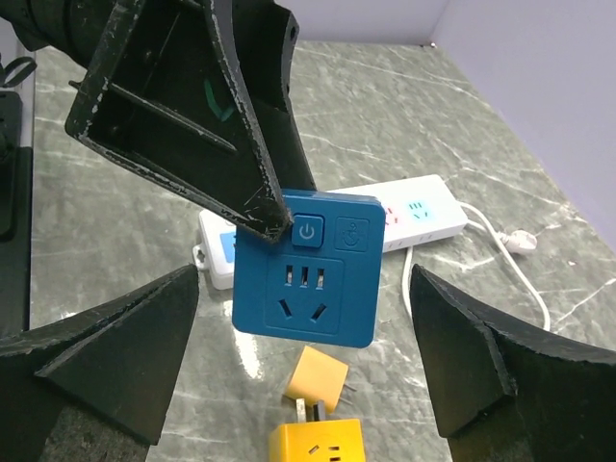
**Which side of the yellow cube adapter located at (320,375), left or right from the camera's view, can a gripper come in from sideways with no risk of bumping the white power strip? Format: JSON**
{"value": "left"}

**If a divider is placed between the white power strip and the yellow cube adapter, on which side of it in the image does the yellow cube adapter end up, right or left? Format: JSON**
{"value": "left"}

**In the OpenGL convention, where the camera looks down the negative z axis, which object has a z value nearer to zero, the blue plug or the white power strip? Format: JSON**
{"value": "the blue plug"}

